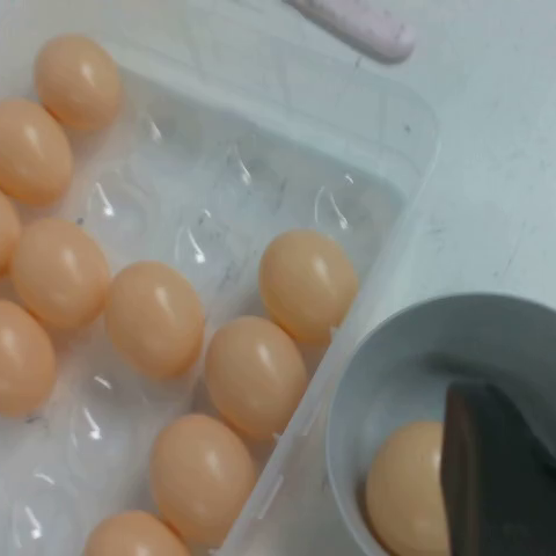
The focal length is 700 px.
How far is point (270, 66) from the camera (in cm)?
40.4
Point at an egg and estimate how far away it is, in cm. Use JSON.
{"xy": [203, 472], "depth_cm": 27.9}
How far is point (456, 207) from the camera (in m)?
0.36
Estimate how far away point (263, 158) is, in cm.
38.3
